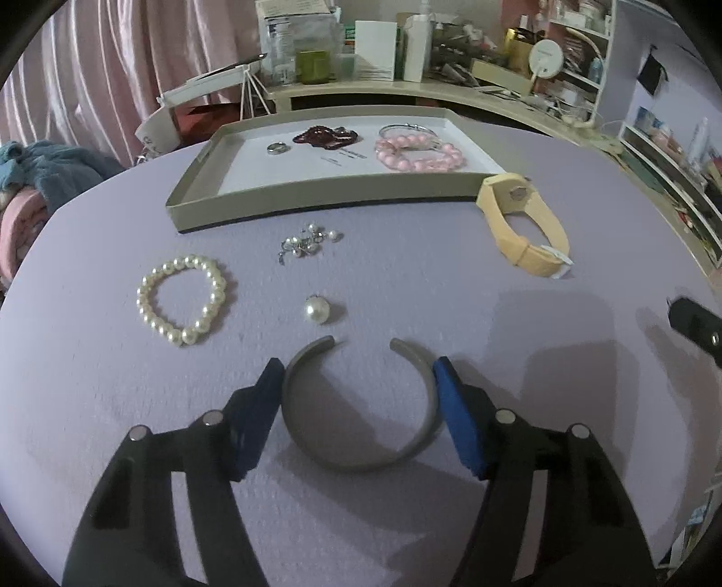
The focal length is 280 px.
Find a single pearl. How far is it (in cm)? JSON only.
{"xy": [317, 309], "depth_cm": 13.7}
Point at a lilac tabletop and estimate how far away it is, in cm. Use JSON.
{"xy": [451, 280], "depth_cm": 15.8}
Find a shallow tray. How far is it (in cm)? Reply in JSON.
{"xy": [315, 198], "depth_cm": 18.8}
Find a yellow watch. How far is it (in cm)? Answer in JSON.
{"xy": [523, 223], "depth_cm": 19.5}
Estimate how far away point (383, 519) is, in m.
0.086
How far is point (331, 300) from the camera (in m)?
0.149
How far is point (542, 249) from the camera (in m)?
0.150
